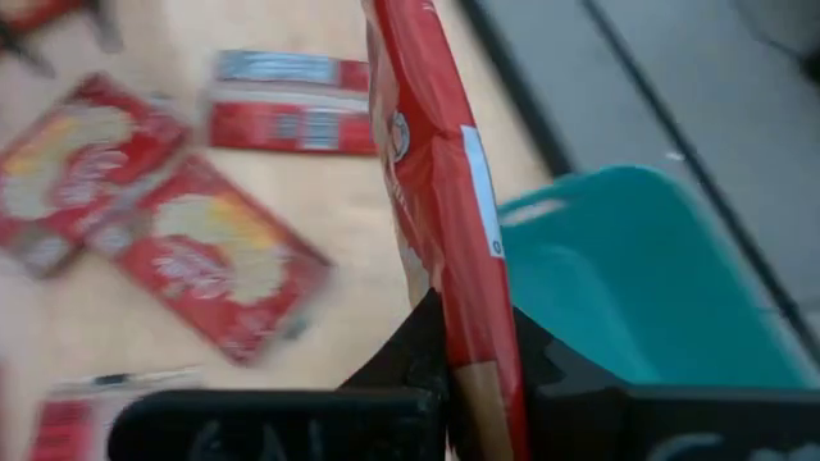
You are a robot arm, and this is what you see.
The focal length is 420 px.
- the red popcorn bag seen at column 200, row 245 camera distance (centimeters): 32.3
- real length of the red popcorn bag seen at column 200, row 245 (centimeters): 16.1
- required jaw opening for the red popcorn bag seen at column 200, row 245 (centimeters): 10.1
